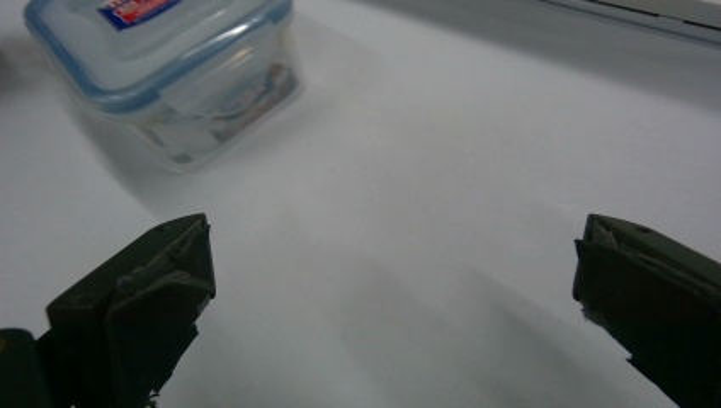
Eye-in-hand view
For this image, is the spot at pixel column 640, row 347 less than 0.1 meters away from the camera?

Yep.

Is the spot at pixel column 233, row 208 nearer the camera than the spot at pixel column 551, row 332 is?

Nope.

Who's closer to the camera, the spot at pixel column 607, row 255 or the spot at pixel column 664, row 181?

Of the spot at pixel column 607, row 255 and the spot at pixel column 664, row 181, the shallower in depth is the spot at pixel column 607, row 255.

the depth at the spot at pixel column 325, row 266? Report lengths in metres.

In this image, the depth of the spot at pixel column 325, row 266 is roughly 0.139 meters.

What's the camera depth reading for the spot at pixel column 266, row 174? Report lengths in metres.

The estimated depth of the spot at pixel column 266, row 174 from the camera is 0.166 meters.

